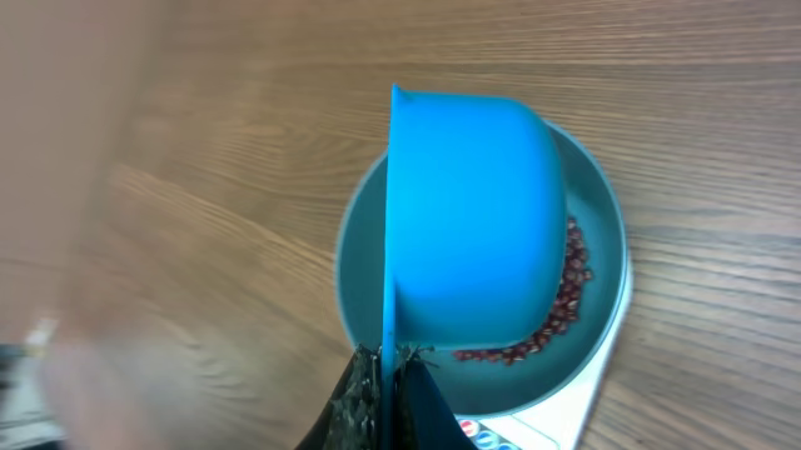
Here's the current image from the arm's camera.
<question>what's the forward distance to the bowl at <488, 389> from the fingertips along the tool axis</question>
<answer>9.5 cm</answer>
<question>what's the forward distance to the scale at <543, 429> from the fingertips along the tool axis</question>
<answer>10.1 cm</answer>
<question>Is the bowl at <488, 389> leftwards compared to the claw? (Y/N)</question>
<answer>N</answer>
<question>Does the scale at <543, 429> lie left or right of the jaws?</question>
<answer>Right</answer>
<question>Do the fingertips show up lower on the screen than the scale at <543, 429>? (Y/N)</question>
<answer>N</answer>
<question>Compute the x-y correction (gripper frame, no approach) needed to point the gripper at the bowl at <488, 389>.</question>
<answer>Right: 5.0 cm, down: 10.6 cm</answer>
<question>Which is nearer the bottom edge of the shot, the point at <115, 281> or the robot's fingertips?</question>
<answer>The robot's fingertips</answer>
